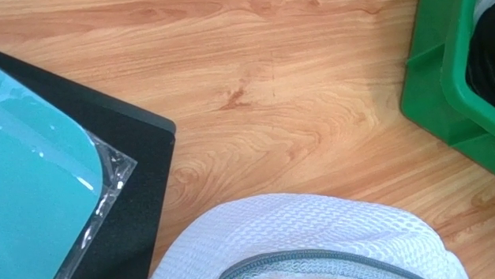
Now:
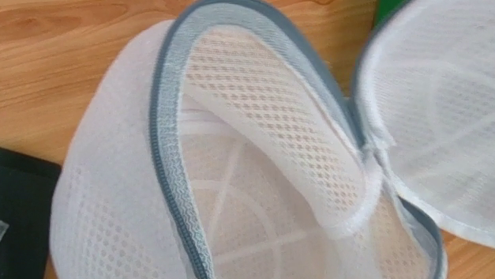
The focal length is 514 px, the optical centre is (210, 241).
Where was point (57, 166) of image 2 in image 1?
[172, 126]
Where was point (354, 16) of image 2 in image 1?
[397, 25]
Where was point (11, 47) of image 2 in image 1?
[136, 29]
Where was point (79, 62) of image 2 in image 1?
[185, 44]
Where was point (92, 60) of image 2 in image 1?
[195, 44]
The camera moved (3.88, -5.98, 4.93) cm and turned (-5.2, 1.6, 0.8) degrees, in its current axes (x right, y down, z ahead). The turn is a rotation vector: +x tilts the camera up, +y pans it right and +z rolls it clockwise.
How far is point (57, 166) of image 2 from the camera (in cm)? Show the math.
Match in image 1: (172, 126)
Lens distortion: small
With the camera's turn undone = (172, 126) rotated by (5.2, -1.6, -0.8) degrees = (154, 76)
Disparity in x = 154 - 57 = 97 px
Pixels from centre = 154 - 210 = -56 px
Depth = (focal length * move right - pixels from centre * move ahead) / disparity = (514 * 3.88 - (-56) * 4.93) / 97 = (1994.32 - (-276.08)) / 97 = 2270.4 / 97 = 23.4 cm
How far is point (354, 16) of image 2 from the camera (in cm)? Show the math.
Match in image 1: (397, 25)
Lens distortion: small
With the camera's turn undone = (397, 25) rotated by (5.2, -1.6, -0.8) degrees = (385, -32)
Disparity in y = -32 - 16 = -48 px
Pixels from centre = -32 - 241 = -273 px
Depth = (focal length * move down - pixels from centre * move ahead) / disparity = (514 * (-5.98) - (-273) * 4.93) / (-48) = (-3073.72 - (-1345.89)) / (-48) = -1727.83 / (-48) = 36.0 cm
